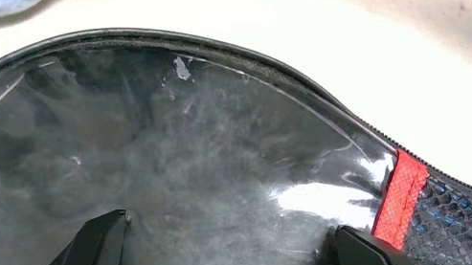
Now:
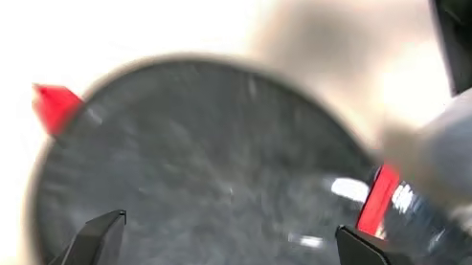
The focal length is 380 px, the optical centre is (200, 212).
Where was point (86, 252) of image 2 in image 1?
on the gripper
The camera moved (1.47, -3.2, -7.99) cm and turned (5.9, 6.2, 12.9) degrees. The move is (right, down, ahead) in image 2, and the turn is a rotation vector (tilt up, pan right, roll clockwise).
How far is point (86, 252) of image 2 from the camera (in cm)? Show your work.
Match in image 1: it moves with the camera, so can't triangulate
Depth: about 9.6 cm
